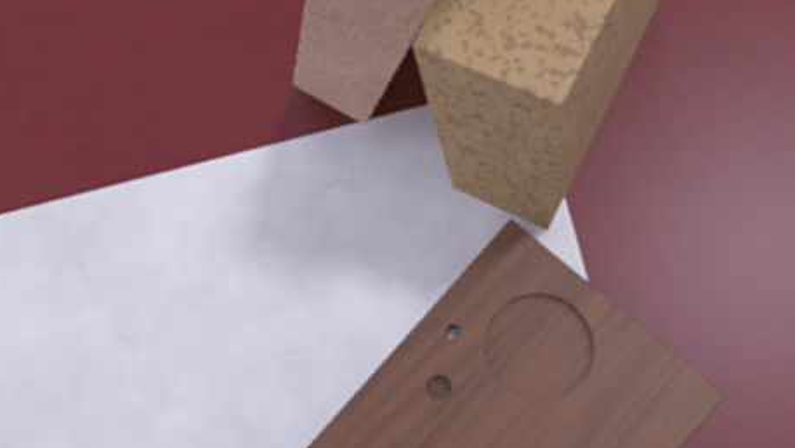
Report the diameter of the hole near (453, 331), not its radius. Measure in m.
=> Roughly 0.007 m.
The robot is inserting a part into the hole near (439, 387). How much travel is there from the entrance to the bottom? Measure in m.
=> Roughly 0.007 m.
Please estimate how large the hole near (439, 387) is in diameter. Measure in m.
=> Roughly 0.012 m.
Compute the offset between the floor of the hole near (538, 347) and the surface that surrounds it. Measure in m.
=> Roughly 0.005 m.
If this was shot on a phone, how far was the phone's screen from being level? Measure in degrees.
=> Roughly 18°.
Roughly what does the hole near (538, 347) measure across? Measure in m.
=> Roughly 0.052 m.
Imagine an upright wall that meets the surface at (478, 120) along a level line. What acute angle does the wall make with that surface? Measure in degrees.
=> Roughly 0°.
